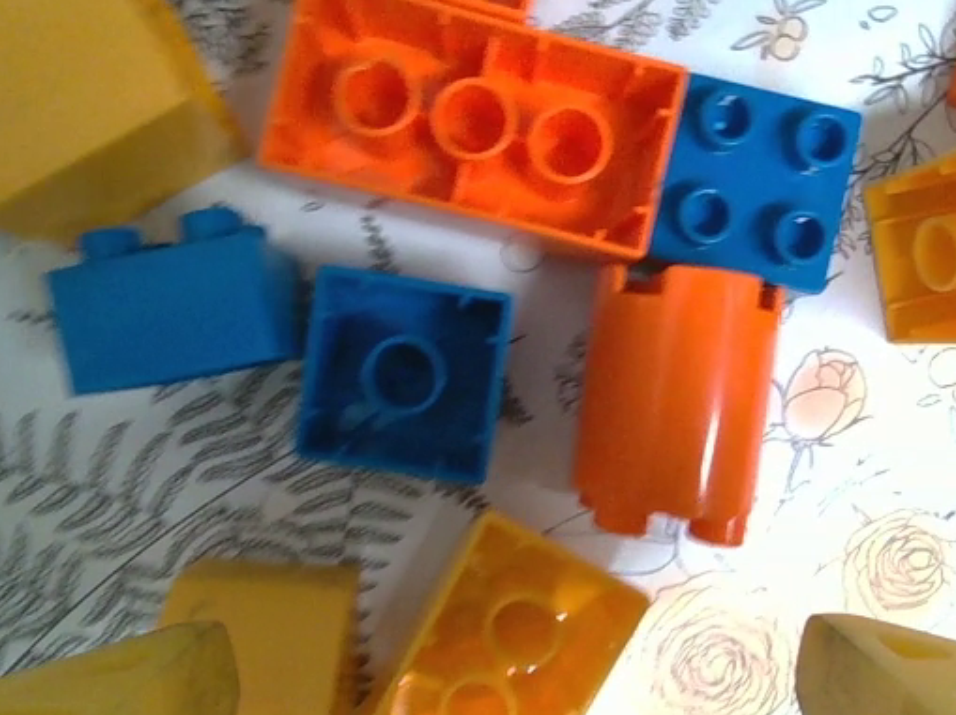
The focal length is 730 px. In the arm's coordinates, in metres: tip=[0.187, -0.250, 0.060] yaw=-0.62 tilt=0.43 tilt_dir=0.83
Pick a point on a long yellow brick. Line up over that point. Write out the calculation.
Long yellow brick: at (478, 702)
Going straight down, the gripper lands at: (505, 585)
Offset right in the image ≈ -0.005 m
Offset up in the image ≈ -0.021 m
Image right, in the arm's axes = (cos(yaw), sin(yaw)) = (cos(-0.62), sin(-0.62)) = (0.814, -0.581)
Image up, in the arm's axes = (-sin(yaw), cos(yaw)) = (0.581, 0.814)
Move = offset right · image right + offset up · image up = -0.005 · (0.814, -0.581) + (-0.021) · (0.581, 0.814) = (-0.016, -0.014) m
New position = tip + move = (0.187, -0.250) + (-0.016, -0.014) = (0.171, -0.264) m
Distance to move = √((-0.016)² + (-0.014)²) = 0.021 m
Lined up before moving (within 0.02 m)? 0.021 ≥ 0.02, so no
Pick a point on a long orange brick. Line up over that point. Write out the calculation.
Long orange brick: at (468, 111)
Going straight down, the gripper lands at: (505, 585)
Offset right in the image ≈ -0.005 m
Offset up in the image ≈ 0.079 m
Image right, in the arm's axes = (cos(yaw), sin(yaw)) = (cos(-0.62), sin(-0.62)) = (0.814, -0.581)
Image up, in the arm's axes = (-sin(yaw), cos(yaw)) = (0.581, 0.814)
Move = offset right · image right + offset up · image up = -0.005 · (0.814, -0.581) + 0.079 · (0.581, 0.814) = (0.042, 0.067) m
New position = tip + move = (0.187, -0.250) + (0.042, 0.067) = (0.229, -0.183) m
Distance to move = √(0.042² + 0.067²) = 0.079 m
Lined up before moving (within 0.02 m)? 0.079 ≥ 0.02, so no
